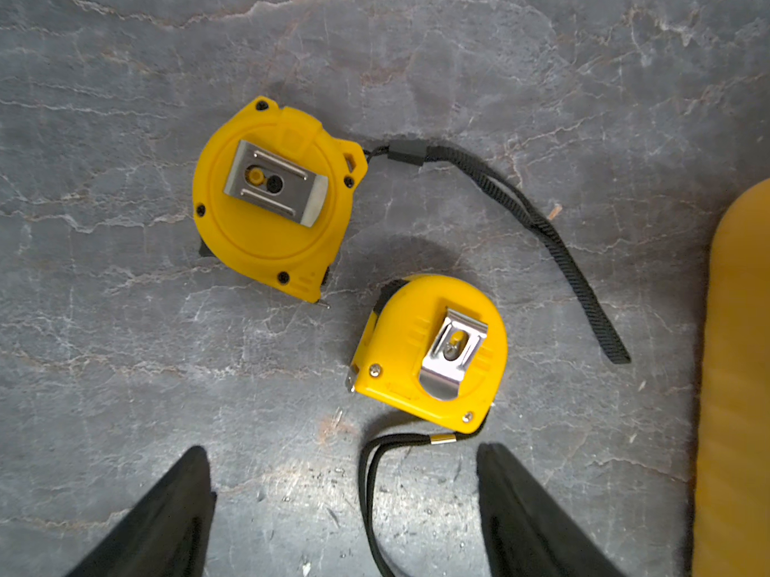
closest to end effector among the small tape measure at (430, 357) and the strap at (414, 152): the small tape measure
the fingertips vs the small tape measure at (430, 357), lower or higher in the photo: lower
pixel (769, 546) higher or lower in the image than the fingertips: lower
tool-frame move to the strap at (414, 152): 3.2 cm right / 5.3 cm up / 10.1 cm forward
